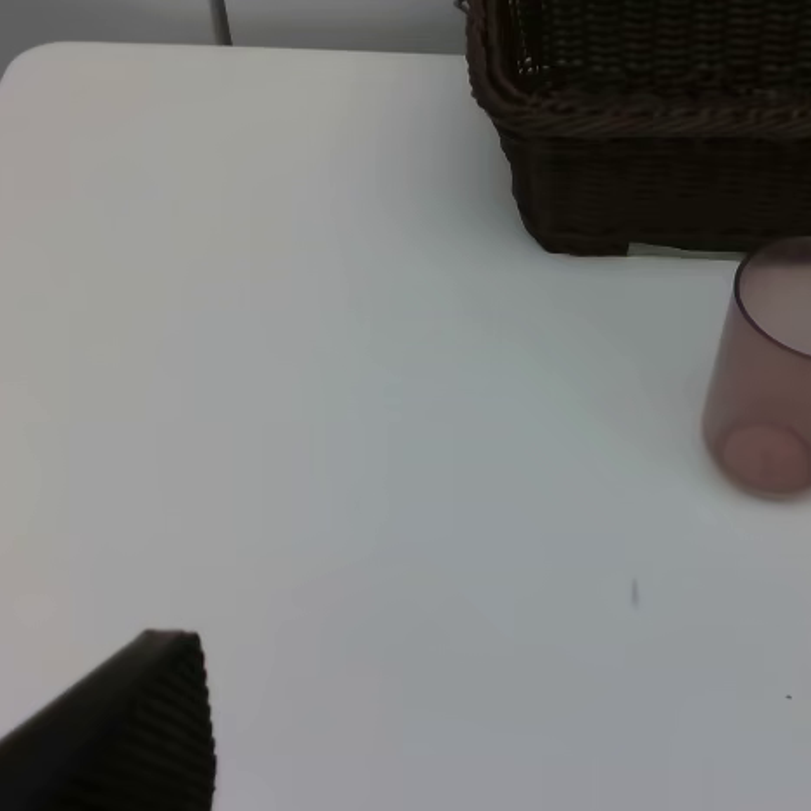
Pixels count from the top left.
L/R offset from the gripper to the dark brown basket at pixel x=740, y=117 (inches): right by 3.6
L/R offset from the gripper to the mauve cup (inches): right by 3.9
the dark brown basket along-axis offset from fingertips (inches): 14.4
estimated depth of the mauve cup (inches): 14.8
